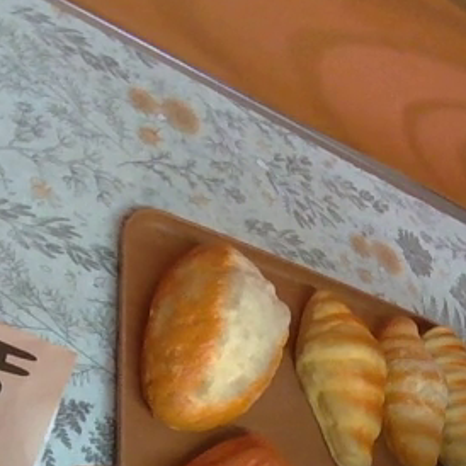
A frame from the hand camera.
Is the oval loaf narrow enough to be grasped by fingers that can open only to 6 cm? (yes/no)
no
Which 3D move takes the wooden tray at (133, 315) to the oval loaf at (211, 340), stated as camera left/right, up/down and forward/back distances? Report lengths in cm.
5.1 cm to the right, 1.6 cm down, 3.9 cm back
